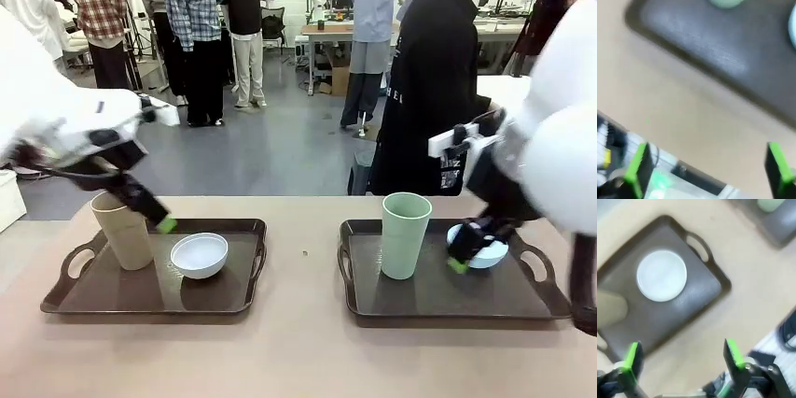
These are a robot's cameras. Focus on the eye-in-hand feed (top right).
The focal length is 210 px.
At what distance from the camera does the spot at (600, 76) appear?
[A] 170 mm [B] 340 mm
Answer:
B
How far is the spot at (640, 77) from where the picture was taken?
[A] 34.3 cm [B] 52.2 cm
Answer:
A
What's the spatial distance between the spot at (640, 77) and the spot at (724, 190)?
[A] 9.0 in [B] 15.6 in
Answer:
B
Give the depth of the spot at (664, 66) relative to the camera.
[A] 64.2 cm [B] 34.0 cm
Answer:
B
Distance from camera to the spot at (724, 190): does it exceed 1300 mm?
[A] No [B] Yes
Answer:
A
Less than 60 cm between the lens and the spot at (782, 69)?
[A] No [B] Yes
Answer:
B
